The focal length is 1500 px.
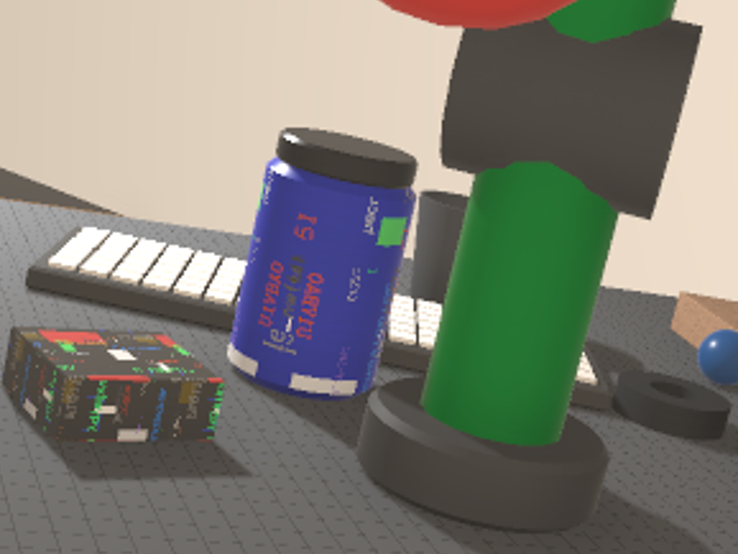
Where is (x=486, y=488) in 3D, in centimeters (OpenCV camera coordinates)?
(5.3, 9.5, 67.0)

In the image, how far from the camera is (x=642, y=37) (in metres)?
0.651

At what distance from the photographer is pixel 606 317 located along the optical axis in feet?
3.865

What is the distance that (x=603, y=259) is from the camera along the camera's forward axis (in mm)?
691

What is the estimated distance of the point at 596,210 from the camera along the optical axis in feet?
2.210

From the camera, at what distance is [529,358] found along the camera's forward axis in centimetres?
68.3

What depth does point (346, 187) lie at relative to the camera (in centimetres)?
78.0

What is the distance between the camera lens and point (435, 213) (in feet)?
3.374

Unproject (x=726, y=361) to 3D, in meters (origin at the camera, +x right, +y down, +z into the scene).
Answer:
(0.246, 0.058, 1.022)

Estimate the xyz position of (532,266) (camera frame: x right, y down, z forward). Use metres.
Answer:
(0.074, -0.005, 0.674)

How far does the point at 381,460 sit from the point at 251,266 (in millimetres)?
162

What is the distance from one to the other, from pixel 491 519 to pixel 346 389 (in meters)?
0.160

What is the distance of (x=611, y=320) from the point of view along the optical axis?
3.848ft

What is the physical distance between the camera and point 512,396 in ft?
2.256
